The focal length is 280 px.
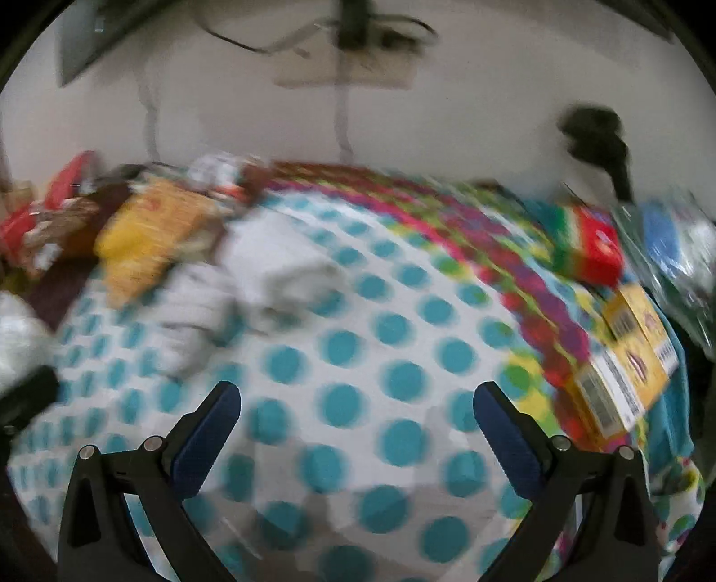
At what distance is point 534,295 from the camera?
18.7 centimetres

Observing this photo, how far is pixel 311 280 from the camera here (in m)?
0.155

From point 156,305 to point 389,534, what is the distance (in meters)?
0.214

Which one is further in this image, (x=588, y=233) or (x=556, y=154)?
(x=556, y=154)

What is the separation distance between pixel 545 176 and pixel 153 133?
2.147 ft

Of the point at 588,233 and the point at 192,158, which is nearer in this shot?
the point at 588,233

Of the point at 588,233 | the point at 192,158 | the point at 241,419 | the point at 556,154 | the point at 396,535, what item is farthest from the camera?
the point at 192,158

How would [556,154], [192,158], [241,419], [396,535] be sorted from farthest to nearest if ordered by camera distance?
[192,158] > [556,154] > [241,419] > [396,535]

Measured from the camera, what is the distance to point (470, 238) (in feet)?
0.773

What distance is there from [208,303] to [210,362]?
37 mm

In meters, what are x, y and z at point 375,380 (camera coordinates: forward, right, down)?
(0.142, 0.009, 0.048)

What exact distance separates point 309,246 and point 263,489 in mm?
131

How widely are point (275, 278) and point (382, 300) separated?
0.074m

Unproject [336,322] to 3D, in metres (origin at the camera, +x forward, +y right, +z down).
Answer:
(0.168, -0.013, 0.019)

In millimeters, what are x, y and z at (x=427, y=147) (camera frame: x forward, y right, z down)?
(307, 86, -181)

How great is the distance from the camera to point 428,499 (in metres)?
0.097

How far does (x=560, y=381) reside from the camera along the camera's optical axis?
136 millimetres

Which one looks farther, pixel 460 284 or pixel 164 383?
pixel 460 284

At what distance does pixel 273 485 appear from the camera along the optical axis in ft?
0.329

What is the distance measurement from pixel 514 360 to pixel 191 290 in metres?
0.199

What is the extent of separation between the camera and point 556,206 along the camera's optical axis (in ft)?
0.778

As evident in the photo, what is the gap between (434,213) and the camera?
261mm

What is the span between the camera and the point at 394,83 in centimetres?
25.7
